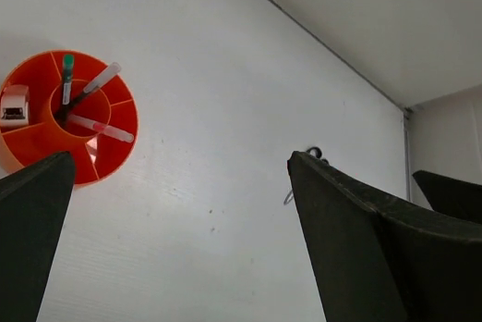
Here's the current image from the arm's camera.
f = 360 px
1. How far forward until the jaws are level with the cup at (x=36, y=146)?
124 mm
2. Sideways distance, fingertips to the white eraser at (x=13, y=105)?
left by 170 mm
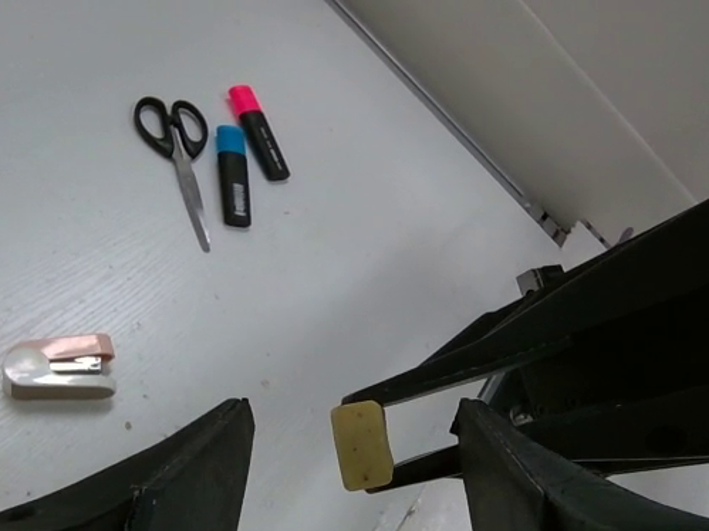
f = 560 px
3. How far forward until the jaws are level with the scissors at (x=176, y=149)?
365 mm
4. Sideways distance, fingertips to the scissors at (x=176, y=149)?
left by 170 mm
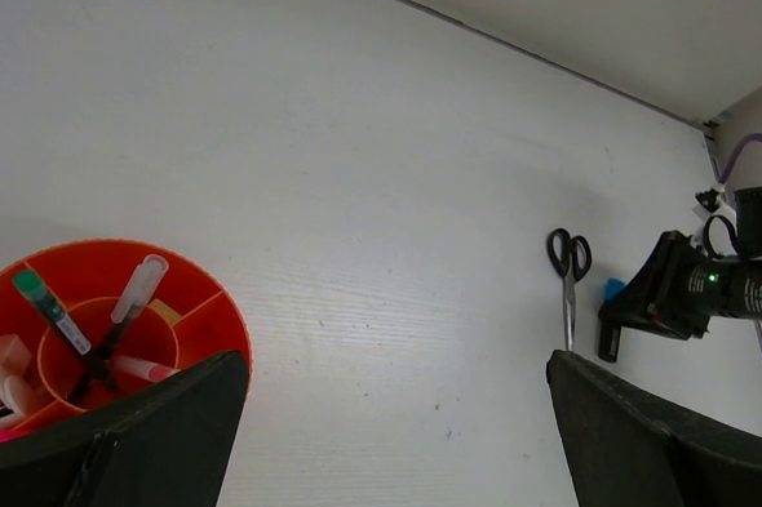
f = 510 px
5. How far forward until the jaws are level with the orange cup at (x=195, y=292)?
125 mm
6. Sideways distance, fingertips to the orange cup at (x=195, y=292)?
left by 133 mm
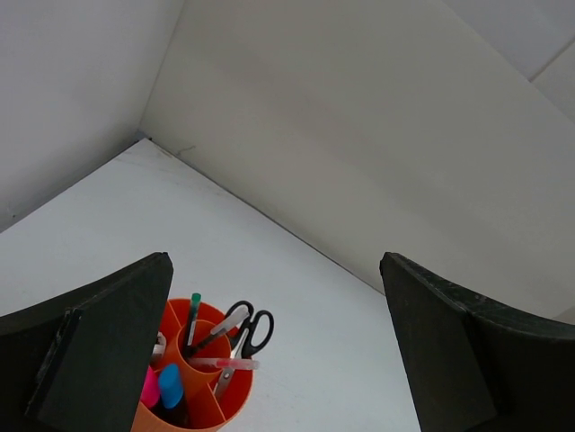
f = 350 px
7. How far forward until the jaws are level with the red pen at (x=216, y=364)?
30 mm
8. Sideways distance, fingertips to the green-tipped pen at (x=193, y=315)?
left by 94 mm
